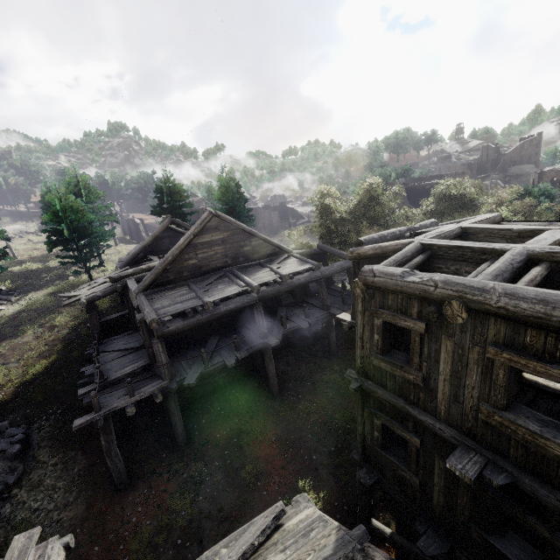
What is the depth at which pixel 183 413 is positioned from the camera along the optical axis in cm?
1349

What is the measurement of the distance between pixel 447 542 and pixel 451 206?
22699 mm

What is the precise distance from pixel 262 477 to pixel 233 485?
3.75ft

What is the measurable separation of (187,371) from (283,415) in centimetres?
493

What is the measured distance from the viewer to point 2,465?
37.6 ft

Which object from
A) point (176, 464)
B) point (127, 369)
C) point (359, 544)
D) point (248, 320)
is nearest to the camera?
point (359, 544)

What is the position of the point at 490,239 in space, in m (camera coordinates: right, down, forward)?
(5.91, -1.14, 7.87)

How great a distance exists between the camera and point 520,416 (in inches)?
175

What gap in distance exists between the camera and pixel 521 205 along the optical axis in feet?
59.1

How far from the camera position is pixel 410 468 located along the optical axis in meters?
6.50

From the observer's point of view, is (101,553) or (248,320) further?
(248,320)

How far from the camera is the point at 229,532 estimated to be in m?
9.30

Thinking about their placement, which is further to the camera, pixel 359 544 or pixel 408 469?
pixel 408 469

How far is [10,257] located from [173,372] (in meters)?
24.8

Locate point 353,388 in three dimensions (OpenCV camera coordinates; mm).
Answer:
(1852, 2728, 7012)

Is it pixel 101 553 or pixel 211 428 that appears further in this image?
pixel 211 428

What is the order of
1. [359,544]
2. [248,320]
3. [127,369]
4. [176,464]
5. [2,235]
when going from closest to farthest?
[359,544]
[176,464]
[127,369]
[248,320]
[2,235]

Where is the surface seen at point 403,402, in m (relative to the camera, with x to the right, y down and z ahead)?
(2.74, 2.73, 6.21)

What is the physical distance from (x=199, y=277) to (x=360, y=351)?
30.1ft

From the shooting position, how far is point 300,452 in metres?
11.5

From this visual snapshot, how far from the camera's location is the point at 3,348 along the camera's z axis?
61.9ft

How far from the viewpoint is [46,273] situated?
34000 mm

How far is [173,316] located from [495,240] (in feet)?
56.2
